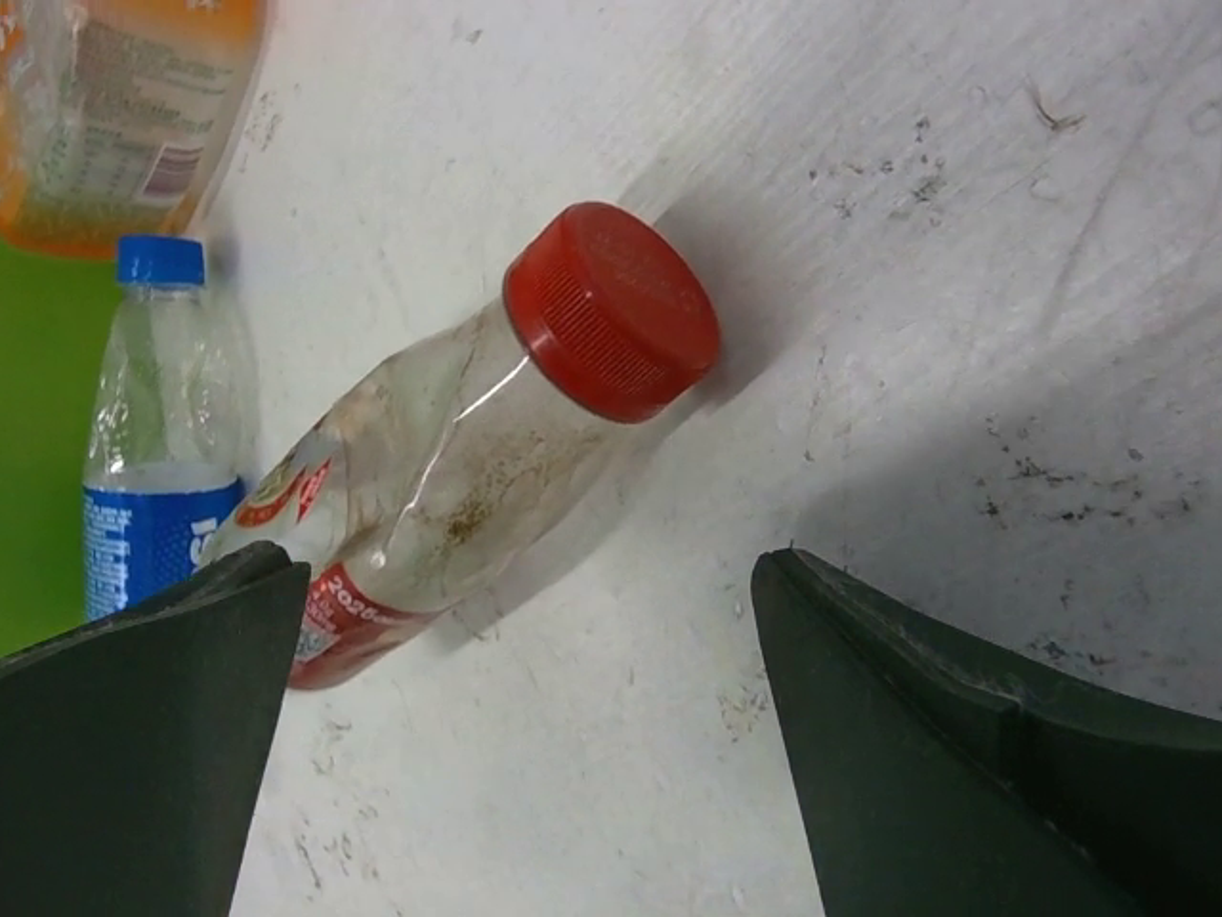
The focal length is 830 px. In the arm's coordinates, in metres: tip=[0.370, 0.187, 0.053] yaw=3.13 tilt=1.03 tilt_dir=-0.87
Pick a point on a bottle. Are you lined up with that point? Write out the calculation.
Bottle: pixel (457, 453)
Where the gripper would land, going straight down: (676, 519)
Offset right in the image: about -0.024 m
Offset up in the image: about 0.016 m
Image right, in the arm's axes = (cos(yaw), sin(yaw)) = (cos(3.13), sin(3.13)) = (-1.000, 0.012)
Image up, in the arm's axes = (-sin(yaw), cos(yaw)) = (-0.012, -1.000)
Move = offset right * image right + offset up * image up = -0.024 * (-1.000, 0.012) + 0.016 * (-0.012, -1.000) = (0.024, -0.016) m
New position = tip + move = (0.370, 0.187) + (0.024, -0.016) = (0.394, 0.171) m
Distance to move = sqrt(0.024^2 + (-0.016)^2) = 0.029 m
Lined up (within 0.02 m)? 0.029 >= 0.02, so no
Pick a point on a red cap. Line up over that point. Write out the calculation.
Red cap: pixel (608, 306)
Where the gripper would land, going straight down: (676, 519)
Offset right in the image: about 0.010 m, after correcting for the viewing angle (in raw pixels, the point is left of the landing spot)
Offset up in the image: about 0.045 m
Image right, in the arm's axes = (cos(yaw), sin(yaw)) = (cos(3.13), sin(3.13)) = (-1.000, 0.012)
Image up, in the arm's axes = (-sin(yaw), cos(yaw)) = (-0.012, -1.000)
Move = offset right * image right + offset up * image up = 0.010 * (-1.000, 0.012) + 0.045 * (-0.012, -1.000) = (-0.011, -0.045) m
New position = tip + move = (0.370, 0.187) + (-0.011, -0.045) = (0.359, 0.142) m
Distance to move = sqrt((-0.011)^2 + (-0.045)^2) = 0.046 m
Lined up already (within 0.02 m)? 0.046 >= 0.02, so no
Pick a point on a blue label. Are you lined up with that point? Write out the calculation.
Blue label: pixel (147, 530)
Where the gripper would land, going straight down: (676, 519)
Offset right in the image: about -0.209 m
Offset up in the image: about -0.034 m
Image right, in the arm's axes = (cos(yaw), sin(yaw)) = (cos(3.13), sin(3.13)) = (-1.000, 0.012)
Image up, in the arm's axes = (-sin(yaw), cos(yaw)) = (-0.012, -1.000)
Move = offset right * image right + offset up * image up = -0.209 * (-1.000, 0.012) + (-0.034) * (-0.012, -1.000) = (0.209, 0.031) m
New position = tip + move = (0.370, 0.187) + (0.209, 0.031) = (0.579, 0.218) m
Distance to move = sqrt(0.209^2 + 0.031^2) = 0.211 m
Lined up (within 0.02 m)? 0.211 >= 0.02, so no
